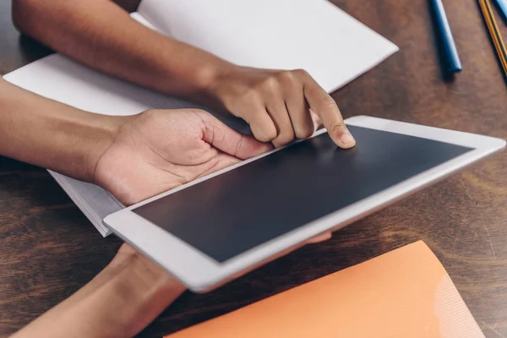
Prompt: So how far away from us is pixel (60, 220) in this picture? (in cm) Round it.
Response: around 49 centimetres

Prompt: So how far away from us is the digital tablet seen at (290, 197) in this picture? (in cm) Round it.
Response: around 42 centimetres

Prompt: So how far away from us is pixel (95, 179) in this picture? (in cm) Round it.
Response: around 51 centimetres

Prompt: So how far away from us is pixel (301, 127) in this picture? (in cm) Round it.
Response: around 51 centimetres

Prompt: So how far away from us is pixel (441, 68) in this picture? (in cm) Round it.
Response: around 61 centimetres

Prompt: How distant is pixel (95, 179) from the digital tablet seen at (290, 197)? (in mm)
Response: around 163 millimetres

